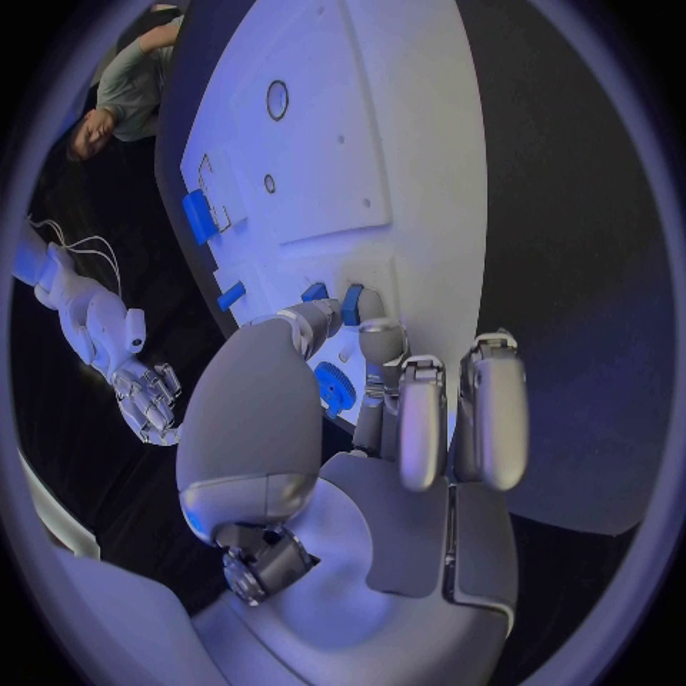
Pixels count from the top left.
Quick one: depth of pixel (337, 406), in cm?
23.4 centimetres
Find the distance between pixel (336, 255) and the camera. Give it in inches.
5.1 inches
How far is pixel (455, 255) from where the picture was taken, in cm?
8.6 centimetres
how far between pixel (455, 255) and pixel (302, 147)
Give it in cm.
10.1 centimetres
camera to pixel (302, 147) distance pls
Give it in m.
0.093 metres
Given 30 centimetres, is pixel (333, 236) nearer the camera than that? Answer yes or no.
Yes
